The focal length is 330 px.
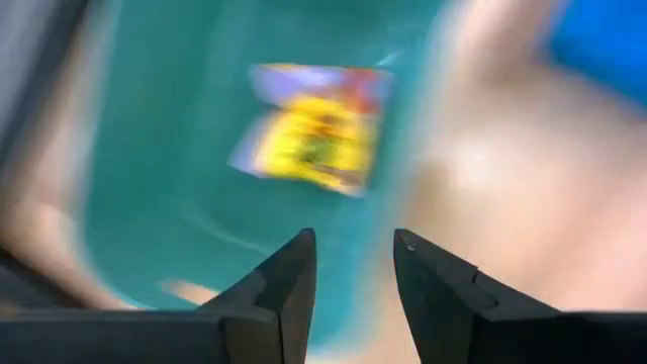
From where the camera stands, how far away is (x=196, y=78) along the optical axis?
208 mm

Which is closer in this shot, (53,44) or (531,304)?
(531,304)

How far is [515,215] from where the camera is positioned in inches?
8.13

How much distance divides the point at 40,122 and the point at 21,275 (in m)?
0.113

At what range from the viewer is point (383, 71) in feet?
0.664

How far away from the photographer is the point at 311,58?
0.206 m

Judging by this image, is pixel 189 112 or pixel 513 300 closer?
pixel 513 300

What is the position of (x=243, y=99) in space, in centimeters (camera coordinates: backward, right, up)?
(-21.3, -5.4, 5.6)

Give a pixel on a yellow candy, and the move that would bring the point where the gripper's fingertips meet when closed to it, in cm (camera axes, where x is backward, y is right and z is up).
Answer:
(314,128), offset (-8.0, -1.7, 5.2)

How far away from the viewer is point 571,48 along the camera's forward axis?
0.159 metres

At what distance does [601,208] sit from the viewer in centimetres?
20.1

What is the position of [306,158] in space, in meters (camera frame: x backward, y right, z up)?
(-0.192, -0.011, 0.016)

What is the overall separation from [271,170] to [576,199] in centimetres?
18.9

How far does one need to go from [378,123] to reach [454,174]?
5.8cm

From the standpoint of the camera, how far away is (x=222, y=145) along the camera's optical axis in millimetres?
217

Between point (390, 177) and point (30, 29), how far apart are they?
0.843 feet

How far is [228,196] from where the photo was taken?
219mm

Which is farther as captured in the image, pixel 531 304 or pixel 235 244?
pixel 235 244
